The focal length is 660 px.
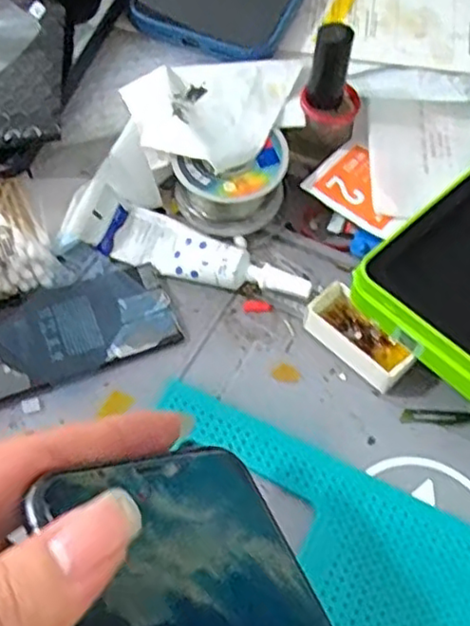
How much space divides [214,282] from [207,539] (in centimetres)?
36.6

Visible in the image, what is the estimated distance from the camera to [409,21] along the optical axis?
349mm

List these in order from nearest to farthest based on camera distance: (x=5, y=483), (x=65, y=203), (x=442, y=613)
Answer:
(x=5, y=483) < (x=442, y=613) < (x=65, y=203)

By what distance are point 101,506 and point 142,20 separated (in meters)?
0.267

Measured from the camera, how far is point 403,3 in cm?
35.6

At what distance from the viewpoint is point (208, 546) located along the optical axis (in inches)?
23.55

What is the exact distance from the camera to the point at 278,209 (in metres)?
0.328

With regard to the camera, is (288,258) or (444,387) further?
(288,258)

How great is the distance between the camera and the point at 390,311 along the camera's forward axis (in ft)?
0.887

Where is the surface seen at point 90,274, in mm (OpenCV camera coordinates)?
(-68, -18, 309)

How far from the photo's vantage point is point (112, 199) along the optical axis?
1.022 feet

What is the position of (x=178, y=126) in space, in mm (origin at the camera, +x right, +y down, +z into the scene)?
(-26, -86, 301)

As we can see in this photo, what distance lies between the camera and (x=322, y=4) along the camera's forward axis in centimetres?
35.3

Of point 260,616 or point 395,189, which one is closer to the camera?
point 395,189

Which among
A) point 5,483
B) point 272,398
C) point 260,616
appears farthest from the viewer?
point 260,616

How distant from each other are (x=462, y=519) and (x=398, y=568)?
35 millimetres

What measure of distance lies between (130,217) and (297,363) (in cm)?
10.7

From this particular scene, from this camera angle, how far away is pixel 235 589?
23.62 inches

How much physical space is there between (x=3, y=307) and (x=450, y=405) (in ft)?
0.650

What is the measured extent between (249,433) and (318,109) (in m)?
0.161

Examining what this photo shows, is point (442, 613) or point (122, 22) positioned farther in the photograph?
point (122, 22)

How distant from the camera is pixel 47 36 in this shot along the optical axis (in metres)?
0.308

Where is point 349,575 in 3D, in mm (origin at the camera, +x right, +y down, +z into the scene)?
(41, 94, 241)
